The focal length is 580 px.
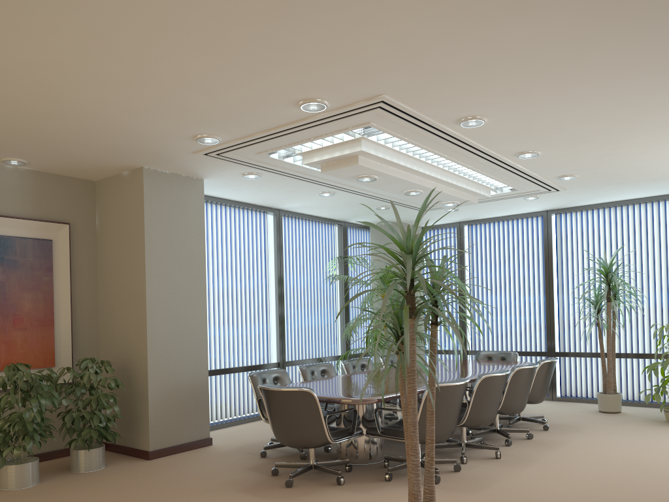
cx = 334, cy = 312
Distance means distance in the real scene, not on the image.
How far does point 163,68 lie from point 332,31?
1157 mm

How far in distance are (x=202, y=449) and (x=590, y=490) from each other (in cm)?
394

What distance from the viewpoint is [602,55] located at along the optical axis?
3648 mm

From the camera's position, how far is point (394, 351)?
2.92 meters

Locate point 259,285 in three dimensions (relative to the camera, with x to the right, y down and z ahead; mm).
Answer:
(-1081, -390, 8327)

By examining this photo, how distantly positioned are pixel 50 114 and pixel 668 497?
554cm

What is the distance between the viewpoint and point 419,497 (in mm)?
2857

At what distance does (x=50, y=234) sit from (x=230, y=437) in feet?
9.99

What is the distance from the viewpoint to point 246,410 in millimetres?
8072

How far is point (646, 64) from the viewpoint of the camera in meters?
3.80

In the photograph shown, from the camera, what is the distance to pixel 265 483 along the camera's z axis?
5.00 m

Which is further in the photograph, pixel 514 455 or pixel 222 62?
pixel 514 455

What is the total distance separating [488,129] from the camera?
5.05 metres

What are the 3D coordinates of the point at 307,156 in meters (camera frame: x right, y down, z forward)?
(-0.27, -1.53, 5.65)

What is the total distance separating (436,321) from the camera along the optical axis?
9.88ft

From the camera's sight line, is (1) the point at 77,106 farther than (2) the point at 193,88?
Yes

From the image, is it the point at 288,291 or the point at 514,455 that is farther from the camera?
the point at 288,291

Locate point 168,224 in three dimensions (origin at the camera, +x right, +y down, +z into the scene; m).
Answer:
(-1.79, -0.94, 6.20)

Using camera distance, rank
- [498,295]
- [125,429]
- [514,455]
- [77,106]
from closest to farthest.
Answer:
[77,106] → [514,455] → [125,429] → [498,295]

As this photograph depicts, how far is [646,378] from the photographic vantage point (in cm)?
848

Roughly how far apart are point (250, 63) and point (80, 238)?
3669 millimetres

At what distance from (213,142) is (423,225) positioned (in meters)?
5.92

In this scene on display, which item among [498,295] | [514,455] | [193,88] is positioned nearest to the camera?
[193,88]
